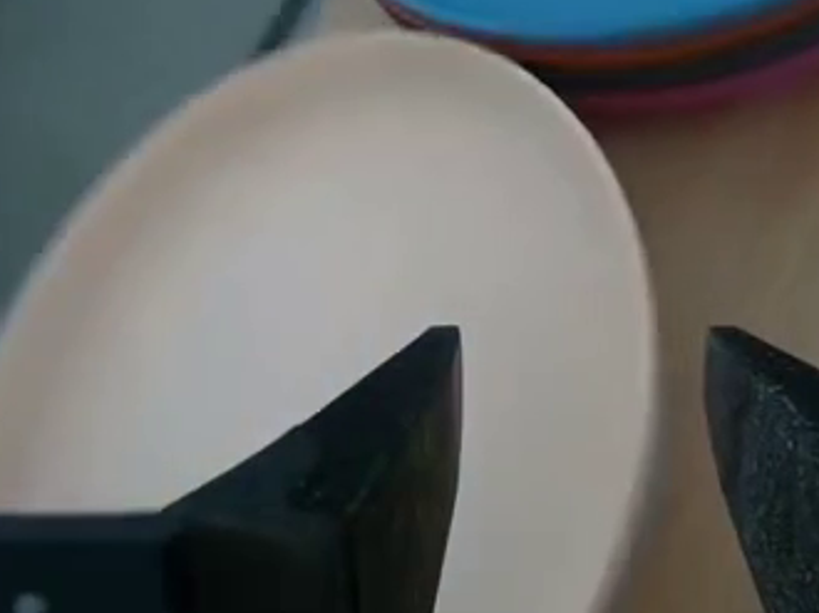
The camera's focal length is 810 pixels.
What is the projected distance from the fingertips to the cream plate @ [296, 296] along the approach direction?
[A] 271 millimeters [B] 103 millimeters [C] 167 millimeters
B

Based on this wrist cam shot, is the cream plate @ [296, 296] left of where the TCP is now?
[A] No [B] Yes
B

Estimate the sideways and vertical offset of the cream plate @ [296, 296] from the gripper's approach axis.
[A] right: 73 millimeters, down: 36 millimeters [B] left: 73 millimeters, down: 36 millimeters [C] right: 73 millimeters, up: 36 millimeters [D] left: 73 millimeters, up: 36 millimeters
B

